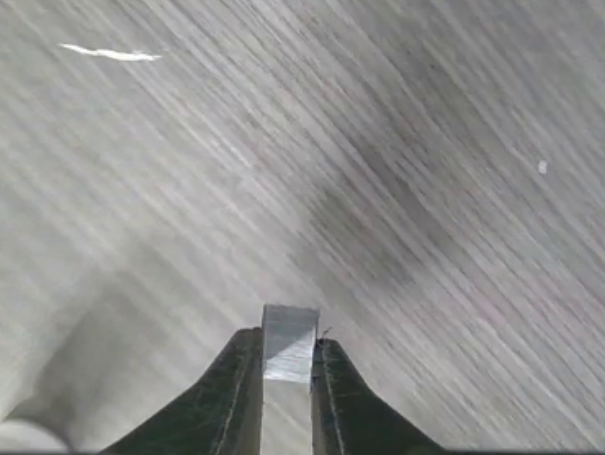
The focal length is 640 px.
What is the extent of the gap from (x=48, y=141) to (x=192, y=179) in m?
0.043

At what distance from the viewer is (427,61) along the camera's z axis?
0.525ft

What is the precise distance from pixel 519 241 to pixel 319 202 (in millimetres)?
55

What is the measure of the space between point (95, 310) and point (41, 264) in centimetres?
2.2

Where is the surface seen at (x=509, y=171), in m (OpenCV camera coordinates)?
(0.053, -0.014, 0.166)

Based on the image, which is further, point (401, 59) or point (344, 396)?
point (401, 59)

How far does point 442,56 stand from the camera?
6.27 inches

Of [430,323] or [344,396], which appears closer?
[344,396]

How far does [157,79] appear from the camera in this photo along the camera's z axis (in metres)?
0.172

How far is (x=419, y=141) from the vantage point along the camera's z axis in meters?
0.167

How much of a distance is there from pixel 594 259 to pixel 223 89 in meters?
0.108

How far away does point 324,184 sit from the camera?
6.89 inches

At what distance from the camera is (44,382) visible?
21.5 centimetres

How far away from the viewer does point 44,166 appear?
186 millimetres

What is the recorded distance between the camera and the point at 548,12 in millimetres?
152

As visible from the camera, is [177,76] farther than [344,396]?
Yes

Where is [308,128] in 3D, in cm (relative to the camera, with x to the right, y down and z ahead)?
(0.1, -2.6, 17.0)

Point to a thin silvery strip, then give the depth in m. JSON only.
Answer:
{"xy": [288, 342], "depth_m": 0.142}
